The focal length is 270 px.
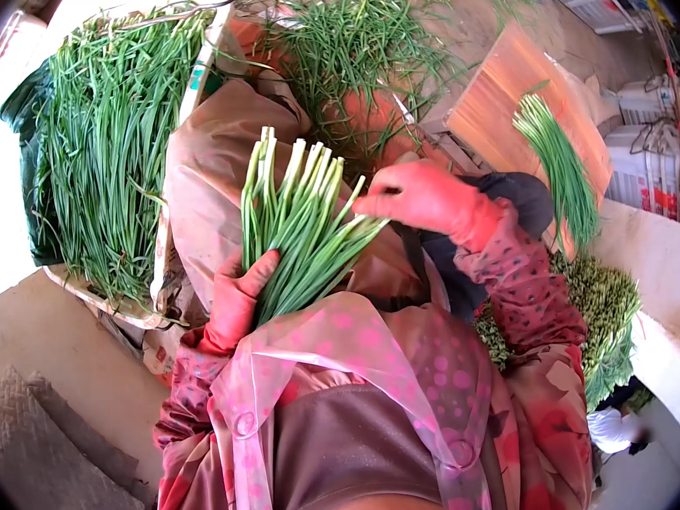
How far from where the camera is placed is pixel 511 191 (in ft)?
1.25

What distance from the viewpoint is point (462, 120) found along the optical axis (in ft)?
1.44

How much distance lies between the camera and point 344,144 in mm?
693

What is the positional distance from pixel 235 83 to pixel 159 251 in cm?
34.9

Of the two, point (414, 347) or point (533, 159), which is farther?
point (533, 159)

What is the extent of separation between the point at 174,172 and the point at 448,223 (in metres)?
0.34

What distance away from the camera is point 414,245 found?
1.393ft

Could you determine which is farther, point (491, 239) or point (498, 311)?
point (498, 311)

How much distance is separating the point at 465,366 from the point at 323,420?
12.9cm

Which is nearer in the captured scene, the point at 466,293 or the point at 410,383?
the point at 410,383

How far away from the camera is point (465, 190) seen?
0.23 m

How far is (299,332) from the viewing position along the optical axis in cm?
18.4

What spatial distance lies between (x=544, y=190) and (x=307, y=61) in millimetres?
665

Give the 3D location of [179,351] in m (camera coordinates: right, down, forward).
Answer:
(-0.186, 0.111, 0.257)

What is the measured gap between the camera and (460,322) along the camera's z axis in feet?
0.83

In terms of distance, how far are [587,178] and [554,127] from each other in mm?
254

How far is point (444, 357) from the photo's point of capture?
20.7 centimetres

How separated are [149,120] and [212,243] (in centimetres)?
24.1

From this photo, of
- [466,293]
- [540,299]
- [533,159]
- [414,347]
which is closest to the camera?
[414,347]

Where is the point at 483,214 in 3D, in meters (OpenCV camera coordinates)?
(0.138, -0.040, 0.231)

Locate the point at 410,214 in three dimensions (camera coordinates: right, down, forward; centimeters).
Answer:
(6.9, -4.0, 25.5)

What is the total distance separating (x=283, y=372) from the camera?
0.18 metres

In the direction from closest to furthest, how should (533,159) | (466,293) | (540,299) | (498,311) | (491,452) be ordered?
(491,452) < (540,299) < (498,311) < (466,293) < (533,159)
